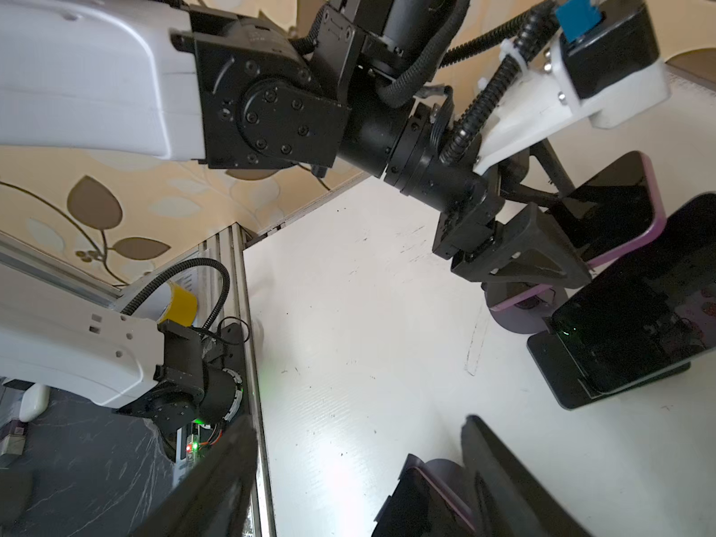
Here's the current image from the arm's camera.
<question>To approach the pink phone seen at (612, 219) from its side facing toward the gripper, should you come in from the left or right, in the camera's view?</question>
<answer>left</answer>
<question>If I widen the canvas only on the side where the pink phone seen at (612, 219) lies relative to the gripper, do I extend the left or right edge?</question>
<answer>right</answer>
